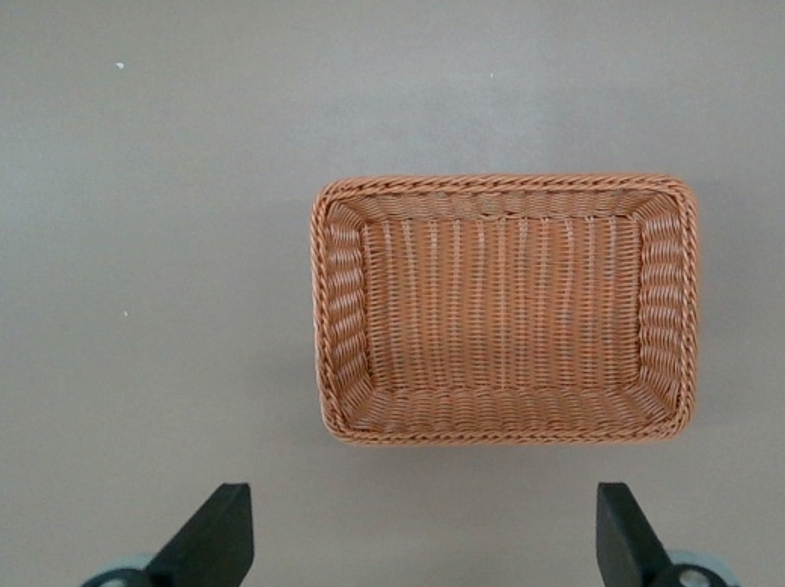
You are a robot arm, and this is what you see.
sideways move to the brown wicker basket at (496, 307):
Right: 4.3 cm.
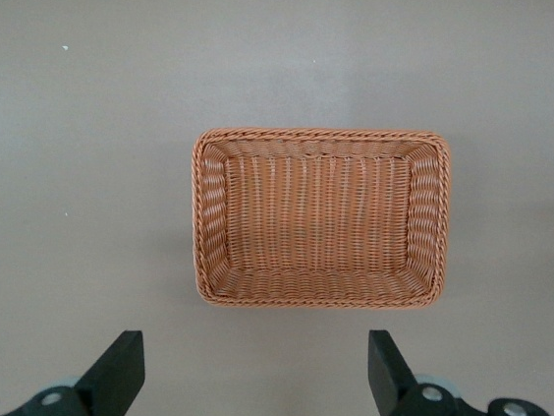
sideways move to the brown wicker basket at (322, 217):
Right: 7.2 cm.
